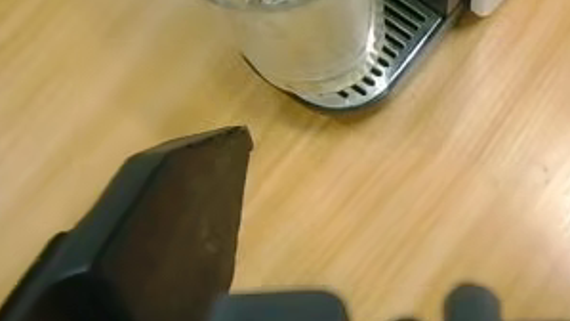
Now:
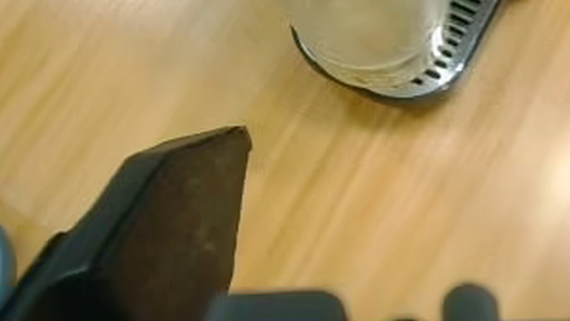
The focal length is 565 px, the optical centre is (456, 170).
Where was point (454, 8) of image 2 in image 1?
[392, 31]
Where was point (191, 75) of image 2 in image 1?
[140, 50]
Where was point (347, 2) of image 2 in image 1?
[265, 22]
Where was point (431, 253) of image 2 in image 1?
[334, 254]
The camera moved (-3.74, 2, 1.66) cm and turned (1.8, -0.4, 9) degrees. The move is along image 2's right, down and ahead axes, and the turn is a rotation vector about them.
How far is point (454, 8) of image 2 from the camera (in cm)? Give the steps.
Match in image 1: (392, 31)
Lens distortion: small
Without the rotation = (392, 31) rotated by (-1.8, 0.4, -9) degrees = (377, 61)
Shift in x = 377 - 454 = -77 px
Pixels from centre = 377 - 456 = -79 px
Depth = (focal length * move right - pixels from centre * move ahead) / shift = (565 * (-3.74) - (-79) * 1.66) / (-77) = (-2113.1 - (-131.14)) / (-77) = -1981.96 / (-77) = 25.7 cm
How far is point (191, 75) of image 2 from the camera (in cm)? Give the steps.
Match in image 1: (140, 50)
Lens distortion: small
Without the rotation = (140, 50) rotated by (-1.8, 0.4, -9) degrees = (133, 119)
Shift in x = 133 - 191 = -58 px
Pixels from centre = 133 - 456 = -323 px
Depth = (focal length * move right - pixels from centre * move ahead) / shift = (565 * (-3.74) - (-323) * 1.66) / (-58) = (-2113.1 - (-536.18)) / (-58) = -1576.92 / (-58) = 27.2 cm
